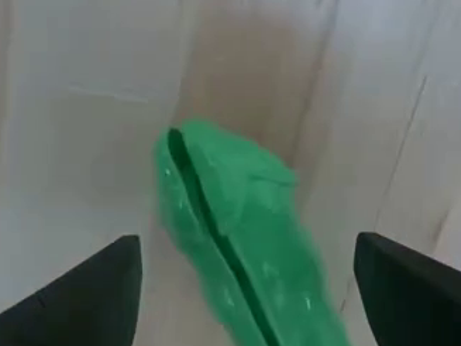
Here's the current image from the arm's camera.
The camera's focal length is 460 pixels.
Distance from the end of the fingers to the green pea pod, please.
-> 3 mm
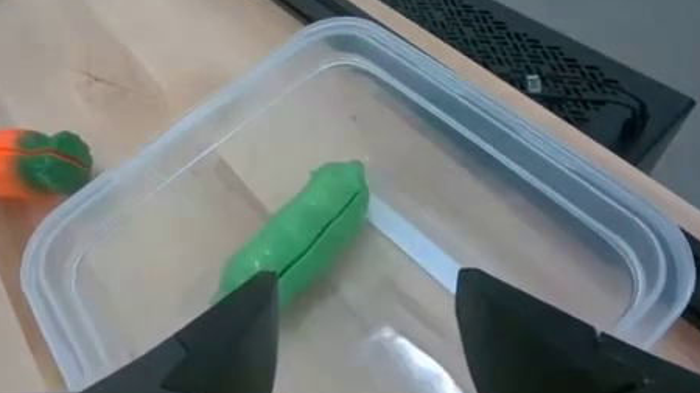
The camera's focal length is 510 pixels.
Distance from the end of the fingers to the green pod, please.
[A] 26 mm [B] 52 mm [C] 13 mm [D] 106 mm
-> [D] 106 mm
